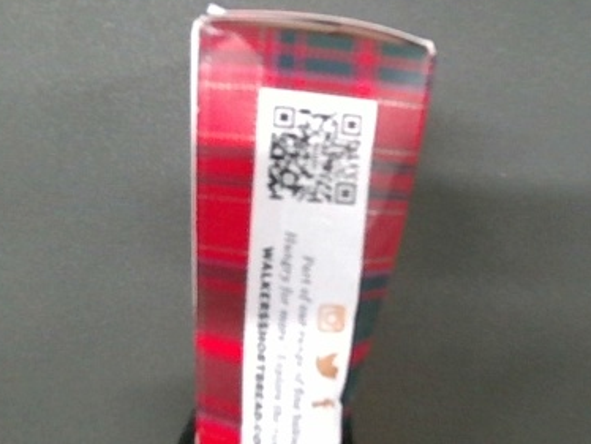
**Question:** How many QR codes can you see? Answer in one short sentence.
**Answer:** I can see one QR code.

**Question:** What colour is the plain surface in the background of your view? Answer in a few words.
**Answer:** Dark grey.

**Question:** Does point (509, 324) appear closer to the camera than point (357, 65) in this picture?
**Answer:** No.

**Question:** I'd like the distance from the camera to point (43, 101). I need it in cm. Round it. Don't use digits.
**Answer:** Twenty centimetres.

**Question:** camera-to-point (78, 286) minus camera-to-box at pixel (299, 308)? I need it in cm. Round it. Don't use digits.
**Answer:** Eleven centimetres.

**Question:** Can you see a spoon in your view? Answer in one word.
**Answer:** No

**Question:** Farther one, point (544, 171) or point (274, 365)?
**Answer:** Point (544, 171).

